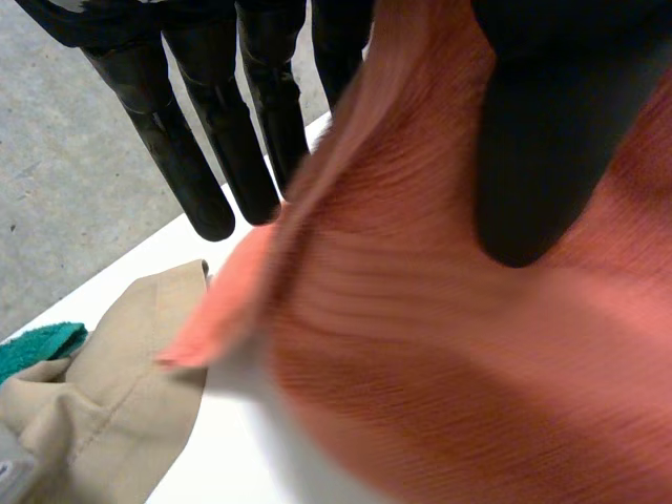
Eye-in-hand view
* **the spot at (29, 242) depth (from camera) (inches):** 19.4
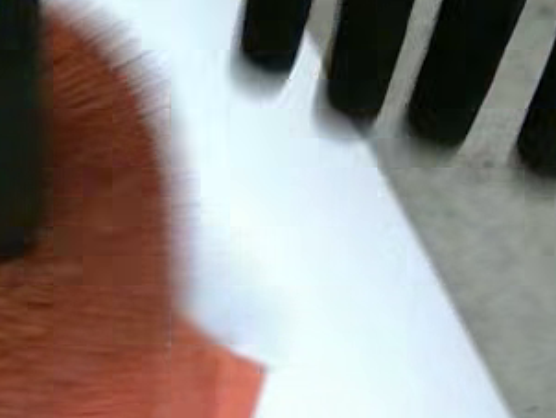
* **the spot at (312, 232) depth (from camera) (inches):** 17.9
